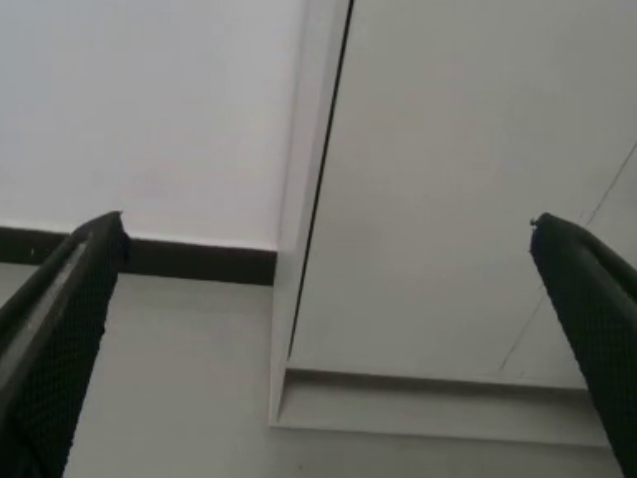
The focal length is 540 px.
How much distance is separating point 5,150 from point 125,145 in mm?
134

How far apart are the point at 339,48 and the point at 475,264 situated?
0.208m

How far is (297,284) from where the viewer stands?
0.431 metres

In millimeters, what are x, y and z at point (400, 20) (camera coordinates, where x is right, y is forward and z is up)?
(44, 304, 120)

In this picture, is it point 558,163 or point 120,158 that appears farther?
point 120,158

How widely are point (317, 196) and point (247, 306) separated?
338mm

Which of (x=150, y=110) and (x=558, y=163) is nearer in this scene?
(x=558, y=163)

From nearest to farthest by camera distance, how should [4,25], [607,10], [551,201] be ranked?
[607,10] → [551,201] → [4,25]

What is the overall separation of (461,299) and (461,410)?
0.214 meters

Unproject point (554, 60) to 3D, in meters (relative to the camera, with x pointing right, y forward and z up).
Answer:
(0.138, 0.329, 0.105)

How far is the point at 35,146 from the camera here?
22.95 inches

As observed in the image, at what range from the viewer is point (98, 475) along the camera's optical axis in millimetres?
506

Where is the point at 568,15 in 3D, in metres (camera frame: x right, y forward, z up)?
(0.139, 0.313, 0.125)

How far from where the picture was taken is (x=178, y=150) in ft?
1.963

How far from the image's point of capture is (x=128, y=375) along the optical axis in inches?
23.12

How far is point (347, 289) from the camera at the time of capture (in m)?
0.439

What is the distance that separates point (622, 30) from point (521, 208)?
0.127 m

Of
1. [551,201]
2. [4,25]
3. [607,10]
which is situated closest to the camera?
[607,10]

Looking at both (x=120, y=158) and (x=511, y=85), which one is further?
(x=120, y=158)

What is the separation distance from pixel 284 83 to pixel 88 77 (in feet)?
0.655

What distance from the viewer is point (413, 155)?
1.186 ft

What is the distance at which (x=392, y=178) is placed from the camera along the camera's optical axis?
372mm

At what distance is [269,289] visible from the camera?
0.708 metres
